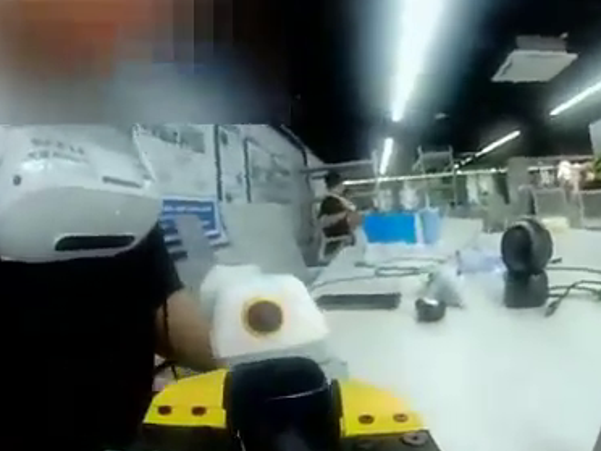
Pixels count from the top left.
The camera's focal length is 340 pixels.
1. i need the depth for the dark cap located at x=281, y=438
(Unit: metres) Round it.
0.1 metres
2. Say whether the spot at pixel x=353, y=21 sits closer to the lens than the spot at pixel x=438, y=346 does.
nope
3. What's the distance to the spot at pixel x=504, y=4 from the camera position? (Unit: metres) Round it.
2.3 metres
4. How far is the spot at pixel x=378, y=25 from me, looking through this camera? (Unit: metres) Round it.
2.9 metres
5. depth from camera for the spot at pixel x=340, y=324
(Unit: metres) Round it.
0.5 metres
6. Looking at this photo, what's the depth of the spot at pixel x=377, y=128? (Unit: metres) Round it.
5.7 metres
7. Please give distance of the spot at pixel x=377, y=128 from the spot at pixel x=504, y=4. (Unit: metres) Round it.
3.5 metres
